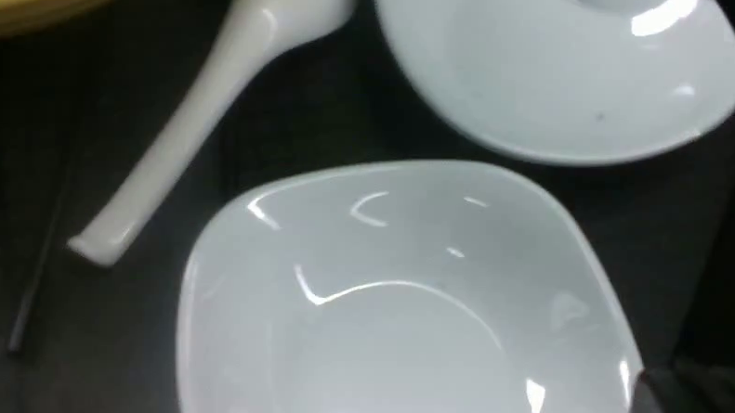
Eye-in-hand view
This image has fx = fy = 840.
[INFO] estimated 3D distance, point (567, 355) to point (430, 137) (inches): 3.9
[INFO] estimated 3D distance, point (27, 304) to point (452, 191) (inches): 5.4
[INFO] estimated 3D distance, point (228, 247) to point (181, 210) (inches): 1.9
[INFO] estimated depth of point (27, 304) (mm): 263
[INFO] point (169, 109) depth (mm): 306
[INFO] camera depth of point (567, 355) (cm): 25.8
